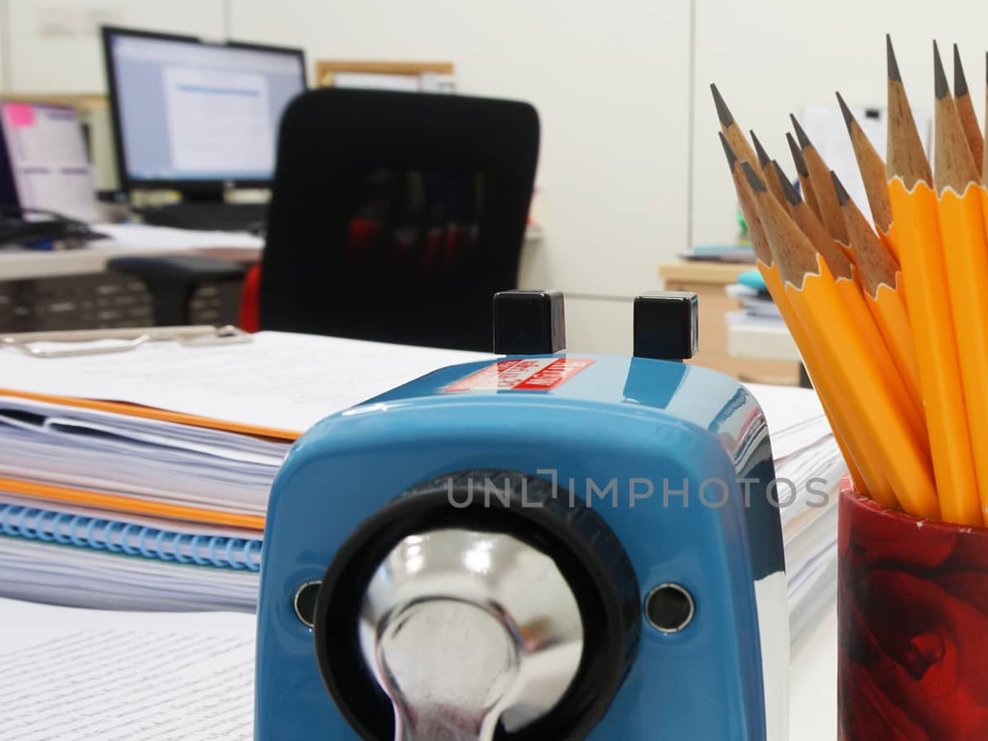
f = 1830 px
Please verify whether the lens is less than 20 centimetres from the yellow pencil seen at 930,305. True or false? false
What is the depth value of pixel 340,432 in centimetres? 33.5 centimetres
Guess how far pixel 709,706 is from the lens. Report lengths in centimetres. 33.6 centimetres
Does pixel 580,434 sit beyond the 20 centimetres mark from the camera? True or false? true
